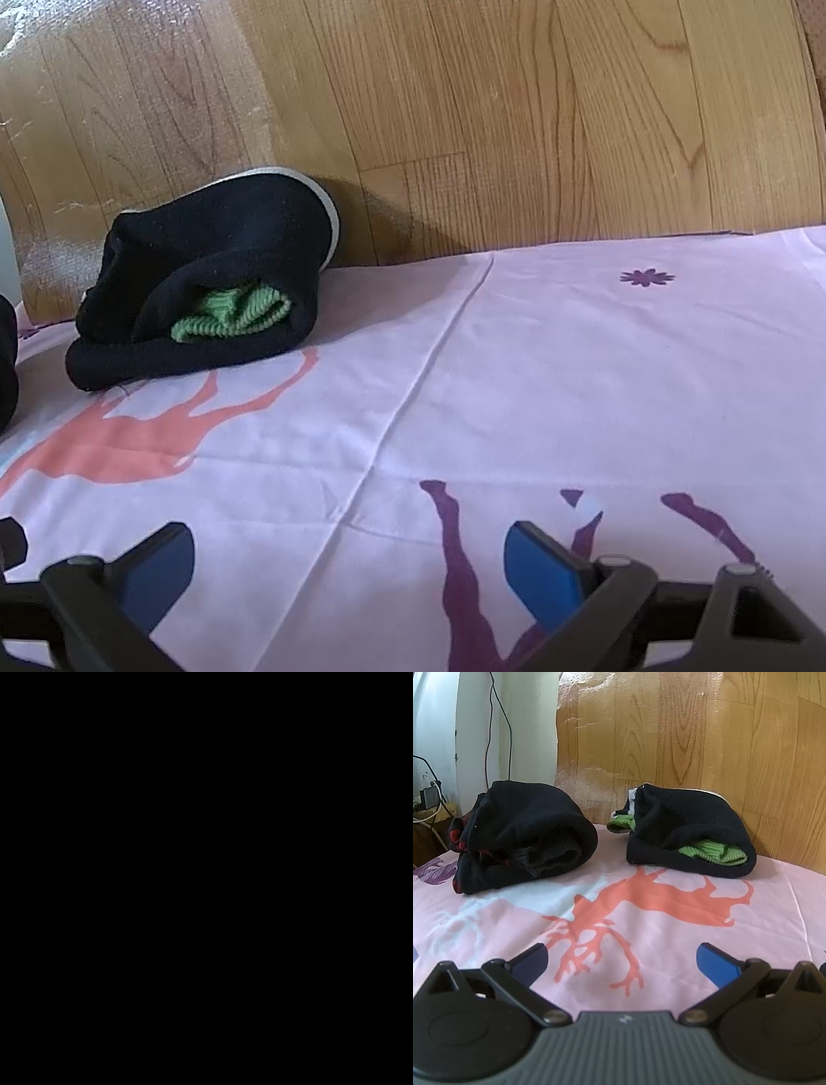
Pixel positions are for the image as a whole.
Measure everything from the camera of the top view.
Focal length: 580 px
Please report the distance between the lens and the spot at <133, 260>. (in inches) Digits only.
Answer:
15.4
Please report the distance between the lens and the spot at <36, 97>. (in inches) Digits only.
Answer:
18.7
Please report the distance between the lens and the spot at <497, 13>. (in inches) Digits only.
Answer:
13.3
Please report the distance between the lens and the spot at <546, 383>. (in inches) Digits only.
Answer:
9.9
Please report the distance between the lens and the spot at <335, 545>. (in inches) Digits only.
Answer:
7.4
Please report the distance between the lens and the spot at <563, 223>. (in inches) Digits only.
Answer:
15.1
